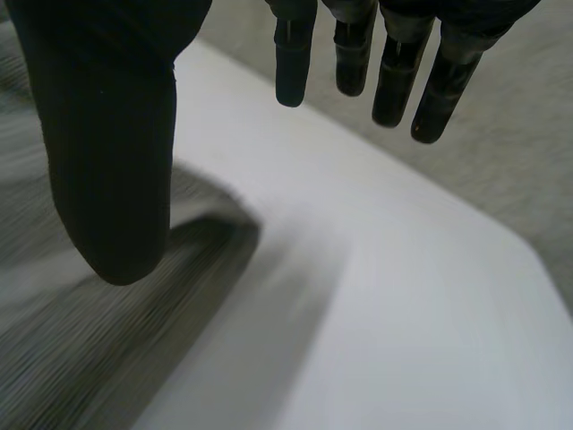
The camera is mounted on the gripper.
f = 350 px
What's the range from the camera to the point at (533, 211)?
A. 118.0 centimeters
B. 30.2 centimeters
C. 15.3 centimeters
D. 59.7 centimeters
D.

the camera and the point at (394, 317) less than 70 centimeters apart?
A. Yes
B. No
A.

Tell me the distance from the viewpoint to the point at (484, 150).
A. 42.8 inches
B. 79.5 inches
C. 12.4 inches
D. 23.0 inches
D.

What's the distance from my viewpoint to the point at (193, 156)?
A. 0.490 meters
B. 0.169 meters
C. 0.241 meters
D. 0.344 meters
D.

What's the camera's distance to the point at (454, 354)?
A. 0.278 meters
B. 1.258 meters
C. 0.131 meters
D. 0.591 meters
A.

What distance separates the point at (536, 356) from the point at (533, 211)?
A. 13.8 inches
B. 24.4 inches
A.

